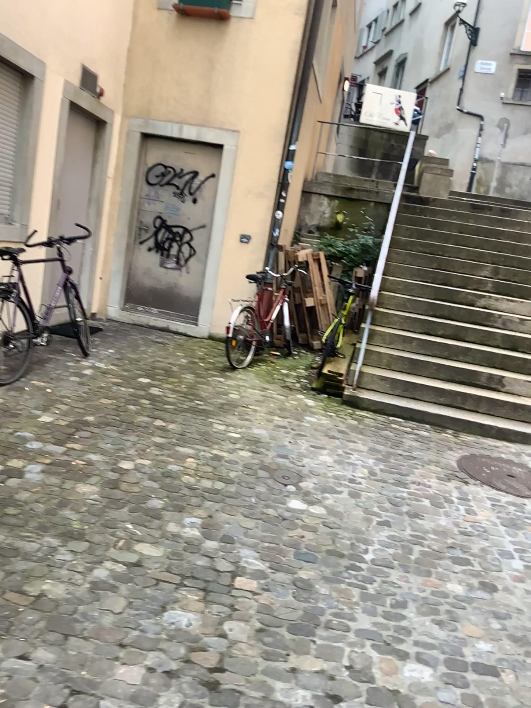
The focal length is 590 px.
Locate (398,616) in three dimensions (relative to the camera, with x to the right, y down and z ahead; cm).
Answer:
(54, 110, 239)

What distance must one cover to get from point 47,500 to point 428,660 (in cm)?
185

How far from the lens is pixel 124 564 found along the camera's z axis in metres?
2.47

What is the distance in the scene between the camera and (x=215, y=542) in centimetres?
273

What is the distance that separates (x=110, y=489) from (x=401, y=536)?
152 cm

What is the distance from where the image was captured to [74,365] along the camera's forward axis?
4910mm

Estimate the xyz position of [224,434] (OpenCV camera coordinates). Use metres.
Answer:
(-0.28, 0.60, 4.03)

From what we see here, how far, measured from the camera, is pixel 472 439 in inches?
187

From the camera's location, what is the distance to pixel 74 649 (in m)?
1.99

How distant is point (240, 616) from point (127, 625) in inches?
16.8

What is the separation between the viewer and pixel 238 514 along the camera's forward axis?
9.89ft

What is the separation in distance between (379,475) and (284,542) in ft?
3.78

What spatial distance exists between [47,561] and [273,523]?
3.61 ft

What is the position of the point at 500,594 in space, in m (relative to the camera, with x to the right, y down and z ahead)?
(1.07, 1.12, 2.65)

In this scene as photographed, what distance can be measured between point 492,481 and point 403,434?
0.85 metres

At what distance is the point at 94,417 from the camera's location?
3934mm

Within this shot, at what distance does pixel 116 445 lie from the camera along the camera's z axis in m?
3.58

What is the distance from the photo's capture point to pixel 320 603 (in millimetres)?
2408
